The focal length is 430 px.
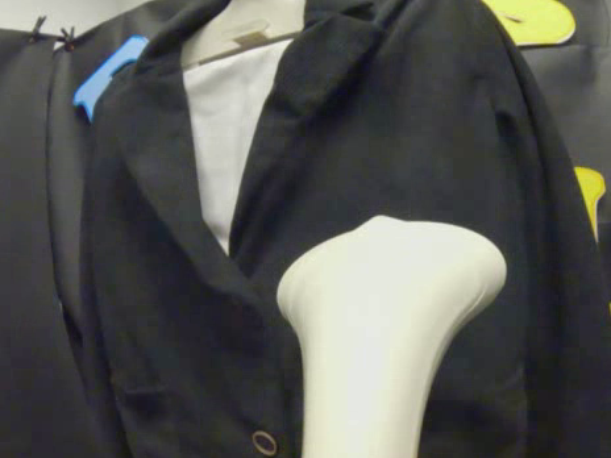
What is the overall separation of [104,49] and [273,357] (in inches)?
42.38

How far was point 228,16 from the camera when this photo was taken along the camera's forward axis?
35.8 cm

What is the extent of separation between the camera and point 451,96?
0.276 m

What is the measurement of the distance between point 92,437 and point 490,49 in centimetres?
111.6

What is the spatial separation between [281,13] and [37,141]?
34.51 inches

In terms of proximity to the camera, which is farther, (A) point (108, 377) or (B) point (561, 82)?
(B) point (561, 82)

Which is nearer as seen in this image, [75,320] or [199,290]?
[199,290]

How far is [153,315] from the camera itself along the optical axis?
322 mm

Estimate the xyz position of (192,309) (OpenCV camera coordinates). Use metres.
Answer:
(-0.086, 0.067, 0.306)

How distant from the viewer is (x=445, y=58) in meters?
0.283

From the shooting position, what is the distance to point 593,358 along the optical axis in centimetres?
22.6

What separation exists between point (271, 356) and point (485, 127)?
0.234m

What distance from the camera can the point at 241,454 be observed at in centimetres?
27.9

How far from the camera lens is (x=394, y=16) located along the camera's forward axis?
0.976 feet

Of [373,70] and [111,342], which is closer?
[373,70]

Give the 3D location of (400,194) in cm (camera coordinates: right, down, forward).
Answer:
(6.1, -2.7, 26.9)

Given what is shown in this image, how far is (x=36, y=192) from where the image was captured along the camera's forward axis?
889mm

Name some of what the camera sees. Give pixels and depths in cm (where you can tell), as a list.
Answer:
- jacket button [265, 442]: 27.2 cm
- black jacket [361, 150]: 28.2 cm
- garment steamer [368, 440]: 10.4 cm
- white shirt [227, 137]: 32.3 cm
- pale hanger [249, 12]
